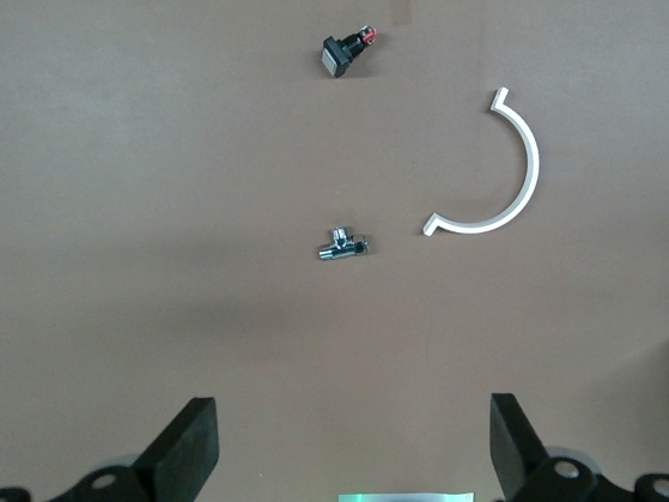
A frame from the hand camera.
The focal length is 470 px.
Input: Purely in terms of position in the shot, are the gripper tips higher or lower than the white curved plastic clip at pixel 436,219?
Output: Lower
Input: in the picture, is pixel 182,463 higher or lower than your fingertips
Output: Lower
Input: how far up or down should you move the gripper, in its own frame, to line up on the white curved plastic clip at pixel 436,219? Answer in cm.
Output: 4.0 cm up
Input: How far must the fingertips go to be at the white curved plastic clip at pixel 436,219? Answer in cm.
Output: Roughly 41.5 cm
